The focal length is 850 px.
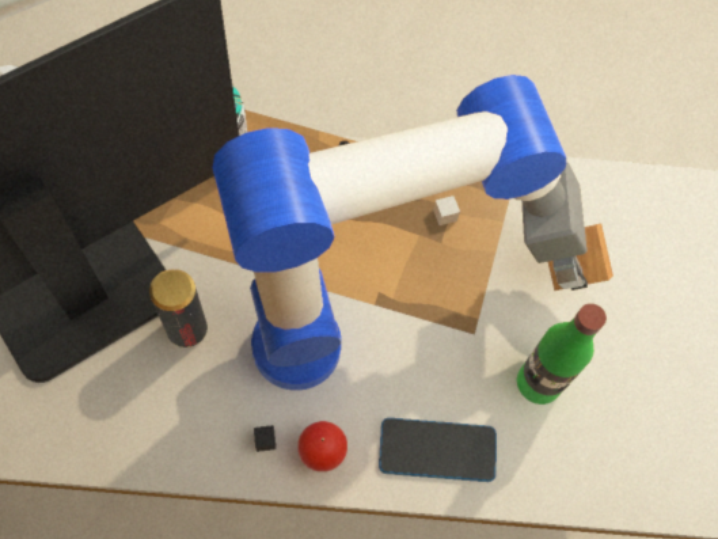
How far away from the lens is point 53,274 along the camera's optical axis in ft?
3.248

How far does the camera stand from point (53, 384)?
3.519ft

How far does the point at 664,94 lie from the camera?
6.859 feet

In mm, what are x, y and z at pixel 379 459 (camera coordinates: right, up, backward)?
(25, -234, -1046)

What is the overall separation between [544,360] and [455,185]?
0.887ft

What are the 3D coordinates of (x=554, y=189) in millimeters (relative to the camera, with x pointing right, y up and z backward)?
(215, 88, -935)

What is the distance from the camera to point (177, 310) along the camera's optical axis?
985 millimetres

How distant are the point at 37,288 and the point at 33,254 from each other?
7.76 inches

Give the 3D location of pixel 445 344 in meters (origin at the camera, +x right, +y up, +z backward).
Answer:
(0.115, -0.099, -1.122)

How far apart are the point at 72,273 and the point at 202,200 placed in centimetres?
24.1

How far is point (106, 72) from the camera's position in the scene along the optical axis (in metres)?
0.819

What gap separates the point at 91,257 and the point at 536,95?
0.622 metres

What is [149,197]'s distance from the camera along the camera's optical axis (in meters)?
1.036

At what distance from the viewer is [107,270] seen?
1131 millimetres

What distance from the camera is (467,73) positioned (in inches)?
82.16

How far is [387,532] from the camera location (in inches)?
63.76
